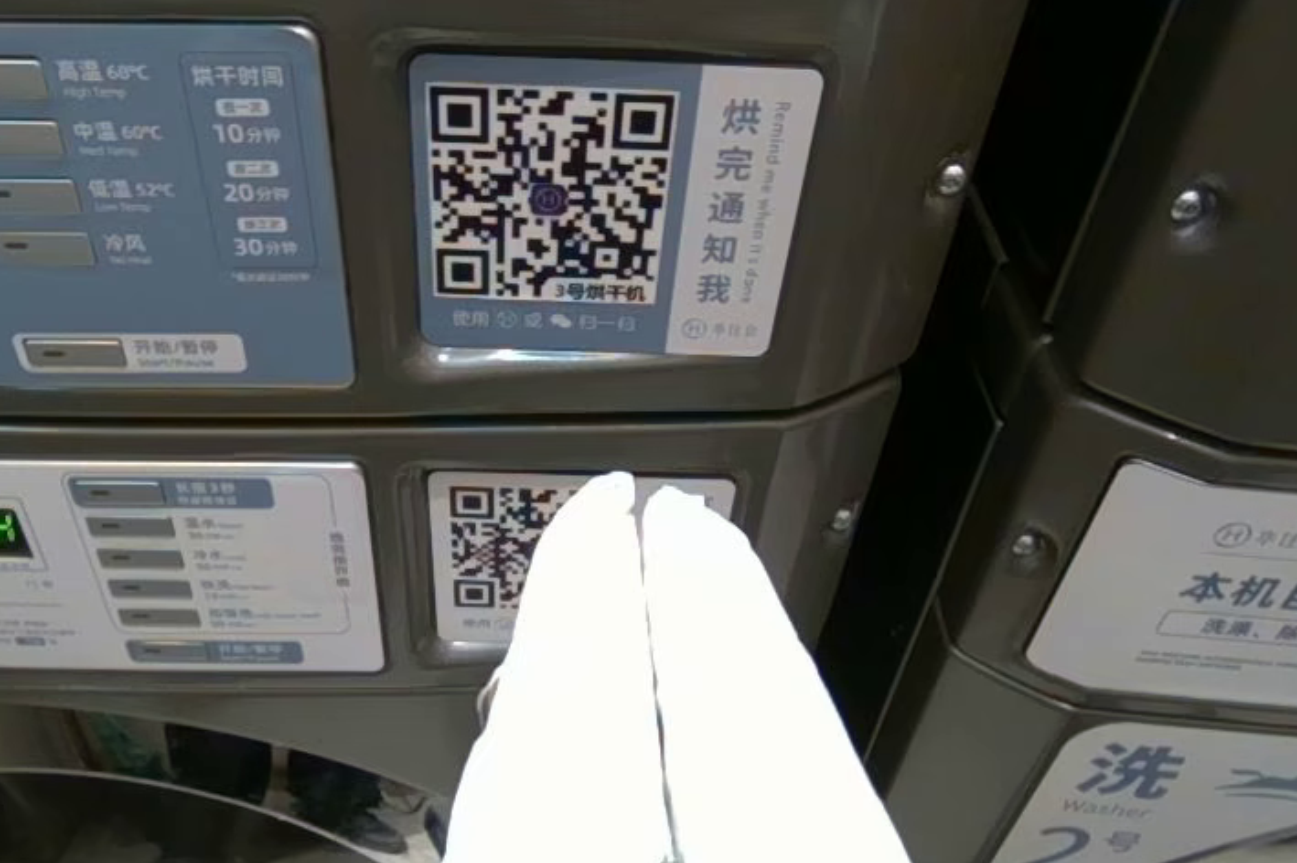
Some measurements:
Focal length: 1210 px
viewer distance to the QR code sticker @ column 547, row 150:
11.7 inches
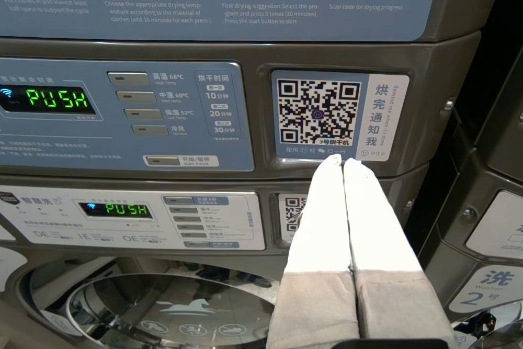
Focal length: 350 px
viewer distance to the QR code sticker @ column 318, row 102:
10.2 inches
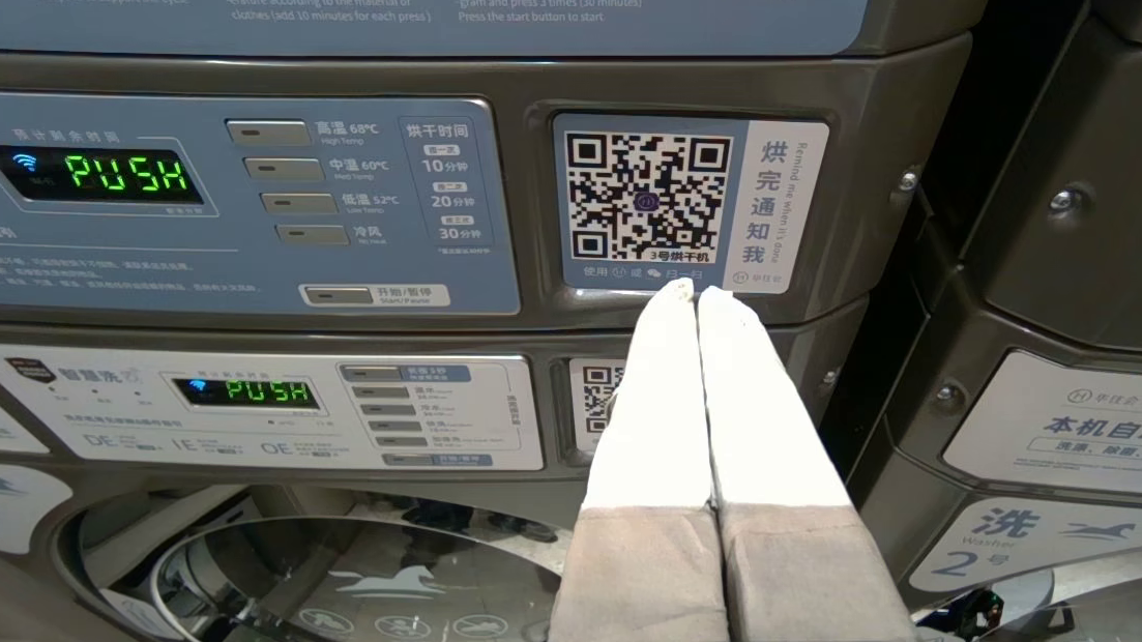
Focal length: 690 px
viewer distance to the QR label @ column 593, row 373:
13.6 inches
